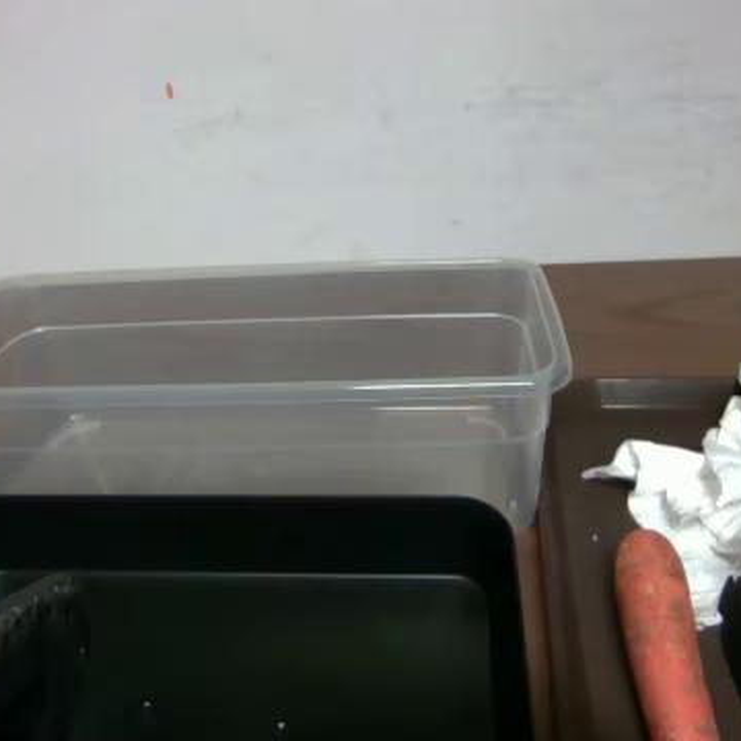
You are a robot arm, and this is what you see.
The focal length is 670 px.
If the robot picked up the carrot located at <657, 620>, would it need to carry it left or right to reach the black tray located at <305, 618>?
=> left
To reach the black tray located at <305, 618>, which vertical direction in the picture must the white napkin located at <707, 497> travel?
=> down
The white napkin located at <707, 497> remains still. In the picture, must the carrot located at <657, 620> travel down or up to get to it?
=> up
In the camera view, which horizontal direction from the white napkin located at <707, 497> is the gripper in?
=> left
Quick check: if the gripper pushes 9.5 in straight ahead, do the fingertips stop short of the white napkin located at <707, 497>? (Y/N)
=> N
